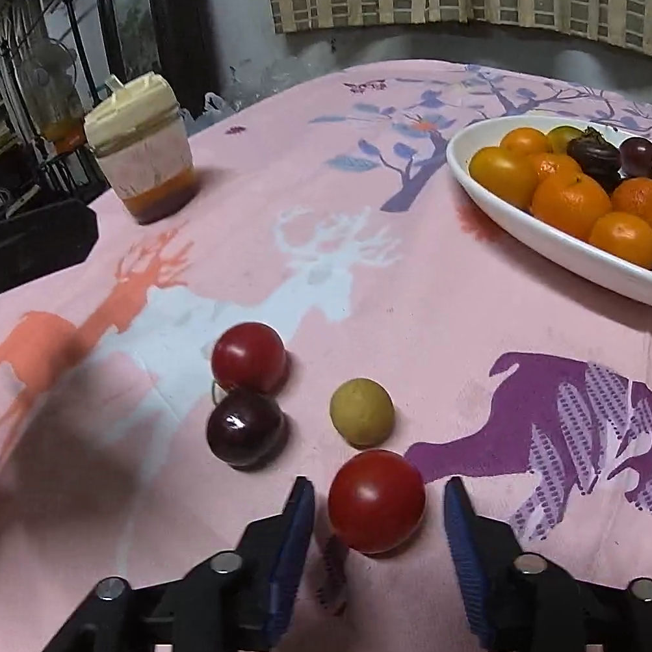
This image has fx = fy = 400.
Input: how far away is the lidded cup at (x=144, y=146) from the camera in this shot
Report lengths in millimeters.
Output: 223 mm
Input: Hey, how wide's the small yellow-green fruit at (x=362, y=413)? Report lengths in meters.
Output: 0.022 m
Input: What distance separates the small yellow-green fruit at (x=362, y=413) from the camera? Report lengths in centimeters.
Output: 13.3 cm
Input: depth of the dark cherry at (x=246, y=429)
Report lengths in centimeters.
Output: 12.8 cm
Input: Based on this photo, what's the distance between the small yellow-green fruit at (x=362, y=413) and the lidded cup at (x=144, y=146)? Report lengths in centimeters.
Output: 27.2 cm
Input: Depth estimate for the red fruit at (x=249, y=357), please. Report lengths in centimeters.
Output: 14.6 cm
